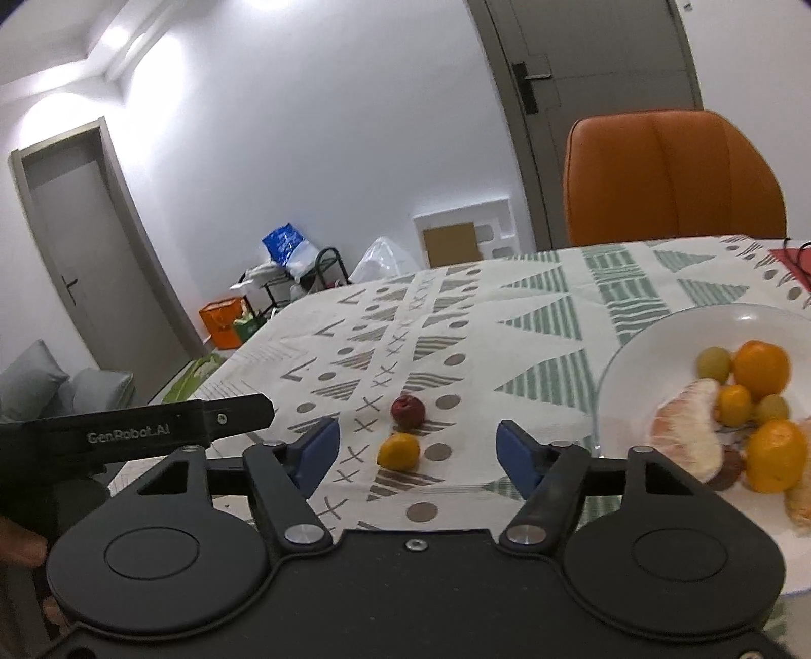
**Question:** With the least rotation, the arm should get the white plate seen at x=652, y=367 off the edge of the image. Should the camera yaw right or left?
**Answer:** left

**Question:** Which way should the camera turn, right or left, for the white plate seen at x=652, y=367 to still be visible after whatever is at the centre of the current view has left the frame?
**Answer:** right

